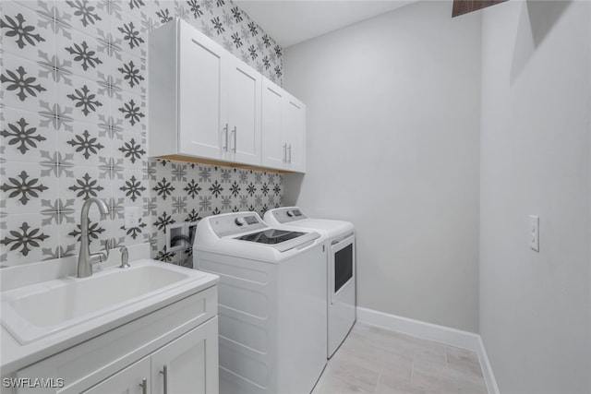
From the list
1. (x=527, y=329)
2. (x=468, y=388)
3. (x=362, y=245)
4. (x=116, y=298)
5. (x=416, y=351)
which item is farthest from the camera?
(x=362, y=245)

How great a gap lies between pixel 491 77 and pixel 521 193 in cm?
95

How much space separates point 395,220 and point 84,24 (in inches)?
94.0

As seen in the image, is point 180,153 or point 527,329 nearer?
point 527,329

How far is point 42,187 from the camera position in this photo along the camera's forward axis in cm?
107

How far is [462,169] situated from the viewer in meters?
1.99

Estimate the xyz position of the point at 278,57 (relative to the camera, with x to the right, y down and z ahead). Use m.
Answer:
(-0.18, -1.51, 2.73)

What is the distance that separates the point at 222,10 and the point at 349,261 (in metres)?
2.31

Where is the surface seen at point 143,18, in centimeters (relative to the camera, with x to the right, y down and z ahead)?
(-87, -102, 145)

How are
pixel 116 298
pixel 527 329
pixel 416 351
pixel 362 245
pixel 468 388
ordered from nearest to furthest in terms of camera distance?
1. pixel 527 329
2. pixel 116 298
3. pixel 468 388
4. pixel 416 351
5. pixel 362 245

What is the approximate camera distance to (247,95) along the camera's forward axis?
5.94 ft

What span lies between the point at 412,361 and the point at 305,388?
0.86 m

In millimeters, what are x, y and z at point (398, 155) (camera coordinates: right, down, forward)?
(905, -365, 2217)

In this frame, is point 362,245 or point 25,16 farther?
point 362,245

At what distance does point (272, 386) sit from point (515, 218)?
1.41 meters

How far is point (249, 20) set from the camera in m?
2.29

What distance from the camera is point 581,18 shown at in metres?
0.65

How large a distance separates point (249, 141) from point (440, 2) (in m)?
1.92

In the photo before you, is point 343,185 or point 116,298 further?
point 343,185

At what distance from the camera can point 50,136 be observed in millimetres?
1087

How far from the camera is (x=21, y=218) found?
1014 mm

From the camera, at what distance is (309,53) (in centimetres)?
264

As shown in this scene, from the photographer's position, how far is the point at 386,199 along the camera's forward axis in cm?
227
